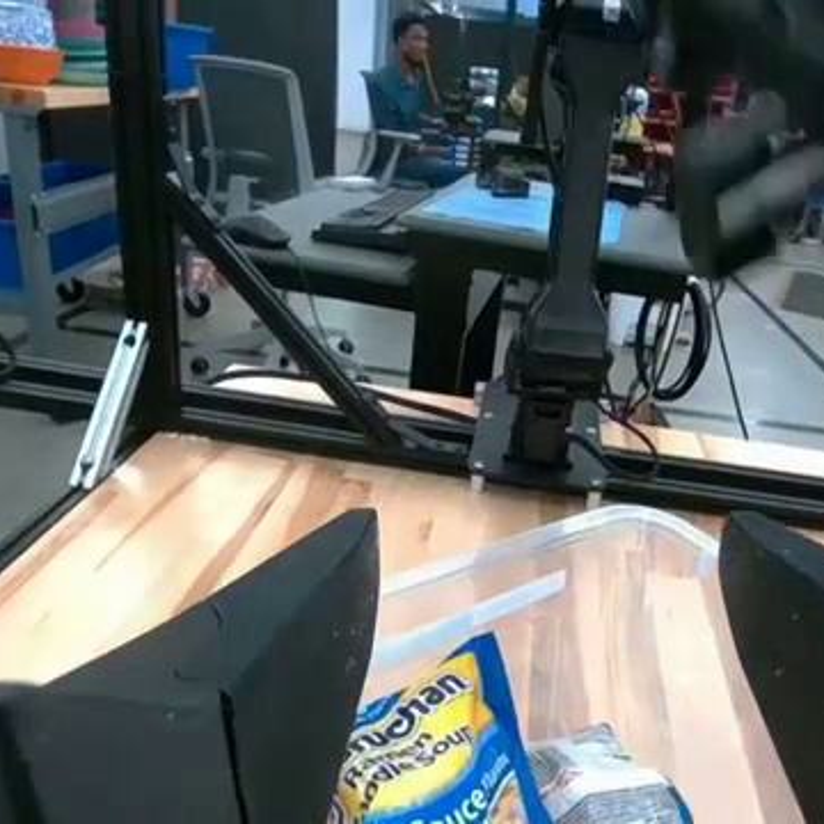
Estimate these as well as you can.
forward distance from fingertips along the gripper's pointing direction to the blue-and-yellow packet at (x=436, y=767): 10.7 cm
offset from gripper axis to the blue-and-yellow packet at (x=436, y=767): Left: 2.8 cm, down: 15.4 cm
